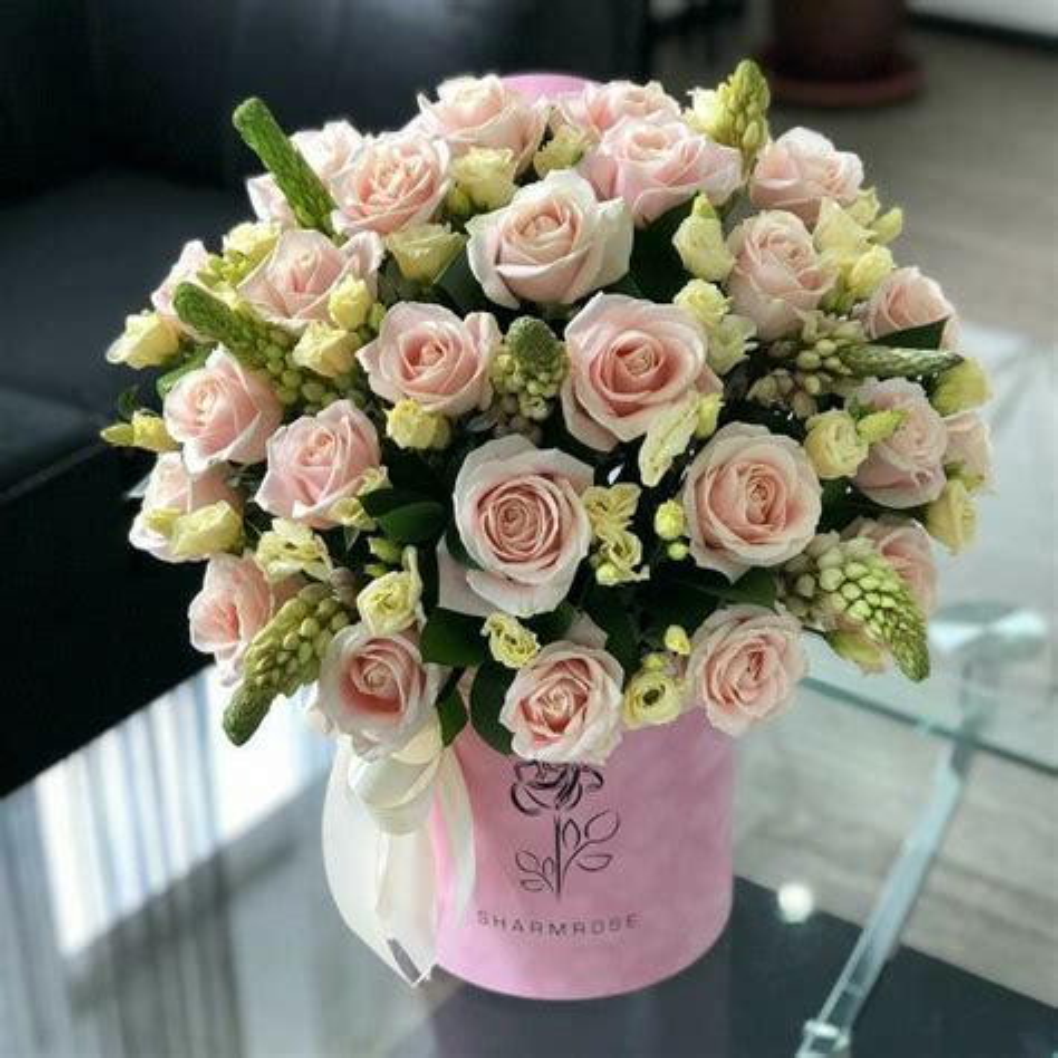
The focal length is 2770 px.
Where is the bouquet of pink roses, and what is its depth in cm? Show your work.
Position in the image: (554, 418)
Edge pixels: (112, 438), (983, 398)
Span in the image = √((983 - 112)² + (438 - 398)²) = 872 px
Actual span ≈ 38.1 cm
Distance = focal length · actual span / span in the image = 2770 · 38.1 / 872 = 121.0 cm
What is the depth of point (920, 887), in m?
1.64
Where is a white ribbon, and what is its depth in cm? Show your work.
Position in the image: (398, 847)
Edge pixels: (396, 753), (405, 978)
Span in the image = √((405 - 396)² + (978 - 753)²) = 225 px
Actual span ≈ 10.9 cm
Distance = focal length · actual span / span in the image = 2770 · 10.9 / 225 = 134.2 cm
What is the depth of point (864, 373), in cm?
121.4
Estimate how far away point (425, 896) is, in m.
1.34
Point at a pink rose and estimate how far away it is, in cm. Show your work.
Position in the image: (521, 523)
Edge pixels: (516, 436), (530, 614)
Span in the image = √((530 - 516)² + (614 - 436)²) = 179 px
Actual span ≈ 7.5 cm
Distance = focal length · actual span / span in the image = 2770 · 7.5 / 179 = 116.1 cm
